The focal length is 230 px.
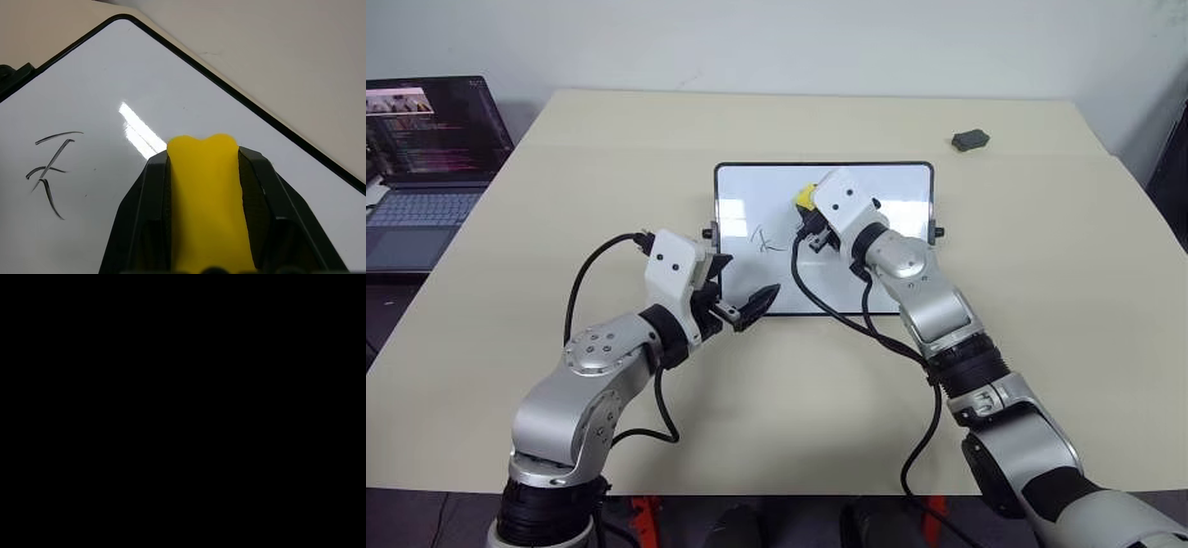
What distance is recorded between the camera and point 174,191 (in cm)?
8.9

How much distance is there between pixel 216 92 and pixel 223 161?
47 mm

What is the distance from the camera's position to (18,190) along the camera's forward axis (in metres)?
0.116

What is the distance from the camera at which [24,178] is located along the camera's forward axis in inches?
4.64

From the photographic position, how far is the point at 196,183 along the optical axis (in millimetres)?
90

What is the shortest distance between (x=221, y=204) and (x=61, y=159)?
0.088 metres

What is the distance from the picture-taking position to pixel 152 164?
0.274 ft

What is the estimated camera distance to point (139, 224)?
6.1cm

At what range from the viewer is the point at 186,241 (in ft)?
0.271

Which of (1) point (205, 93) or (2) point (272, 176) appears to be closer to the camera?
(2) point (272, 176)

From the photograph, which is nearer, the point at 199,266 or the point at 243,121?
the point at 199,266

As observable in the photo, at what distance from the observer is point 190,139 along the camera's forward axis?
9.8 centimetres

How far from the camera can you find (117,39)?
0.141 meters

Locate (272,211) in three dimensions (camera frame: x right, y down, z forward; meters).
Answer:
(0.026, 0.021, 0.062)

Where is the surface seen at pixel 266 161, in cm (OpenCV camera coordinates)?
(3.1, 0.9, 8.1)

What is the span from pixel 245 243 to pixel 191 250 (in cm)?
1.9

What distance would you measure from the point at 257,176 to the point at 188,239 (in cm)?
3.5

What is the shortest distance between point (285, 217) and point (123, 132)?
90 millimetres

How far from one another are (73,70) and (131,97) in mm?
42

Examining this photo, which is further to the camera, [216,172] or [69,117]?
[69,117]

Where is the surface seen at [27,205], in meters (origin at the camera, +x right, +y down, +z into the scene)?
(-0.077, 0.034, 0.112)
